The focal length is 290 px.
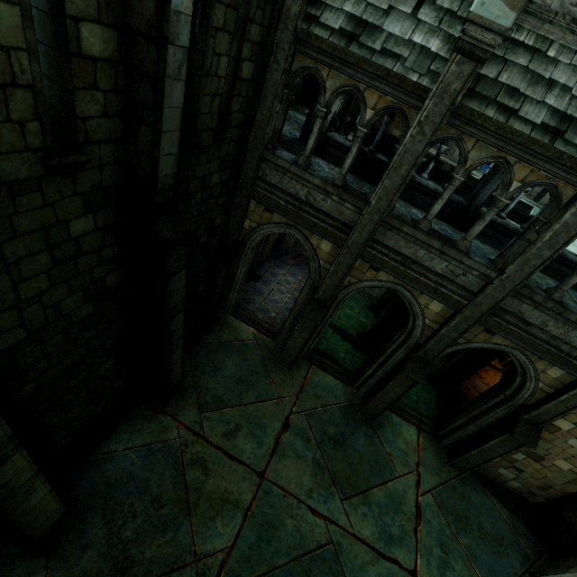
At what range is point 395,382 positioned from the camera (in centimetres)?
842

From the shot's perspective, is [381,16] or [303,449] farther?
[303,449]

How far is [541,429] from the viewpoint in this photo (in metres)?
7.64

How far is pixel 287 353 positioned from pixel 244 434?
273 cm

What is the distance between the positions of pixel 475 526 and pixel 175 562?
8109 millimetres

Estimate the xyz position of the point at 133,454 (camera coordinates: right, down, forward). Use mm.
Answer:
(-3576, 3847, 6672)

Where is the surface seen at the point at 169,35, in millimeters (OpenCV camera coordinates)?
(-1303, -2780, 3172)

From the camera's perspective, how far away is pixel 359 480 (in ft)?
26.3

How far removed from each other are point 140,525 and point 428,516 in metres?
7.36

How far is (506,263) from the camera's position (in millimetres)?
6246

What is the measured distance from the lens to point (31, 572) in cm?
497

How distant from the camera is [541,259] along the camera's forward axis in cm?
576

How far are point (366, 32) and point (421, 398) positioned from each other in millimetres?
11435

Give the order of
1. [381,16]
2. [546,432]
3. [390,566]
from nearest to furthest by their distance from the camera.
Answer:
[381,16] < [390,566] < [546,432]

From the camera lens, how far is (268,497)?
6992 mm

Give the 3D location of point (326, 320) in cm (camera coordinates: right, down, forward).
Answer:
(119, 100, 899)

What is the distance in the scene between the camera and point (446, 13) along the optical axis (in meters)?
5.20

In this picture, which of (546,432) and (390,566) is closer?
(390,566)

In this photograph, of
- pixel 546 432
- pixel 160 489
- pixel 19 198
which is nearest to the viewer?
pixel 19 198

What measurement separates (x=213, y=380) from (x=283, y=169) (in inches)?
246

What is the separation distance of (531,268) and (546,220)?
0.96m

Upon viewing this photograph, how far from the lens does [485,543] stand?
7988 mm

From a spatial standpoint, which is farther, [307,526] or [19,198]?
[307,526]
